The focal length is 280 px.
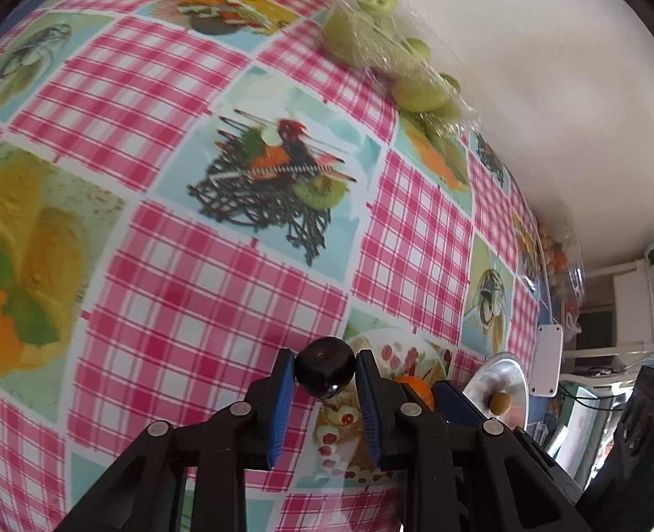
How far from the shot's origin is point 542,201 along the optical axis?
0.39 meters

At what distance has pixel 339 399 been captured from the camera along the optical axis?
0.474ft

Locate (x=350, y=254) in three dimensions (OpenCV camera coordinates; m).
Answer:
(0.014, -0.007, 0.165)

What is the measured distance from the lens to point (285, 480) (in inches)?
4.58

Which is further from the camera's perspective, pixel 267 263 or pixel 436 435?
pixel 267 263

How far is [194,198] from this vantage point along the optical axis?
121mm

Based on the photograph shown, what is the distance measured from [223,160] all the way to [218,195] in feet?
0.07

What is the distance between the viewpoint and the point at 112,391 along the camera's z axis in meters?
0.08

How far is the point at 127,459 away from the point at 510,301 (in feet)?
1.22

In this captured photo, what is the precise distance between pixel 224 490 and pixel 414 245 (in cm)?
18.8

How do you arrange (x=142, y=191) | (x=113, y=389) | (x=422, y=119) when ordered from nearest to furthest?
(x=113, y=389) < (x=142, y=191) < (x=422, y=119)

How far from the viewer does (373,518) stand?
0.14 m

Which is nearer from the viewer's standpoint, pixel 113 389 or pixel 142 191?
pixel 113 389

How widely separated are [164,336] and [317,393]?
0.242 feet

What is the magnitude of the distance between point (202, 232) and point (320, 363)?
82 mm

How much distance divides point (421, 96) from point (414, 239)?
13.1cm

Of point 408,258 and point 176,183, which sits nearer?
point 176,183

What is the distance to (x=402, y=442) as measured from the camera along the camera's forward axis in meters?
0.07

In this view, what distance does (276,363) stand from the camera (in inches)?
4.08

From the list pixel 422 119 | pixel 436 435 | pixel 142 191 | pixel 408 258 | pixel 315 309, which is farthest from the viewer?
pixel 422 119

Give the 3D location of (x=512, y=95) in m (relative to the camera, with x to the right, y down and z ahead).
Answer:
(0.256, -0.241, 0.262)

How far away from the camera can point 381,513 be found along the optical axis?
143 millimetres

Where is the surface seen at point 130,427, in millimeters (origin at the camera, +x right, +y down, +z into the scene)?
(-89, 71, 84)
